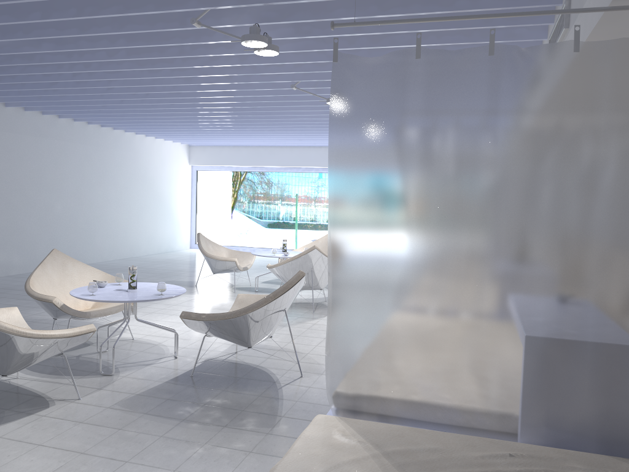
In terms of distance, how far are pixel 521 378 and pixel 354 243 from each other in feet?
2.73

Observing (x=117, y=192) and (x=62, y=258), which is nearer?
(x=62, y=258)

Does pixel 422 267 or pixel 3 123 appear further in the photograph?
pixel 3 123

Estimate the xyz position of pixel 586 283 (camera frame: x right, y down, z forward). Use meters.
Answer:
(1.01, 0.18, 2.02)

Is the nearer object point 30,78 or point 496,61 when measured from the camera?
point 496,61

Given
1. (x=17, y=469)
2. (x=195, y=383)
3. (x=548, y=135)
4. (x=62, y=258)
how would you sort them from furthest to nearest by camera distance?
(x=62, y=258) > (x=195, y=383) > (x=17, y=469) > (x=548, y=135)

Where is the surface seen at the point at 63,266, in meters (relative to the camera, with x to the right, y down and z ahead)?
(-2.19, 0.27, 4.76)

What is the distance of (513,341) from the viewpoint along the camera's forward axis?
6.95ft

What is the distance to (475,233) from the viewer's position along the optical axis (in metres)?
2.12

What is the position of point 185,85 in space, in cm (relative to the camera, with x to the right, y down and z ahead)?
(-148, -172, 625)

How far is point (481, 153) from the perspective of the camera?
2.09 meters

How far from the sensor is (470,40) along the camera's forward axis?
4.03 m

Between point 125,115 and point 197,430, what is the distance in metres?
6.72

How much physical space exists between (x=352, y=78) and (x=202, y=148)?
11.1 m

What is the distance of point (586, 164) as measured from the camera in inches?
78.7

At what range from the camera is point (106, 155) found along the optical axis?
10051mm

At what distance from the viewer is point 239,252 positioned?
26.1 feet

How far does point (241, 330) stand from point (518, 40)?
2.86 metres

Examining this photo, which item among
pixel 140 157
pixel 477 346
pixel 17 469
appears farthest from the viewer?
pixel 140 157

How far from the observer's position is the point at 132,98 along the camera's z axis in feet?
22.5

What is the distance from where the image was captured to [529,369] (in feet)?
6.82

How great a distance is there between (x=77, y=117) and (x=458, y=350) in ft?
27.1

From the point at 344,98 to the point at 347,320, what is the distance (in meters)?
0.92
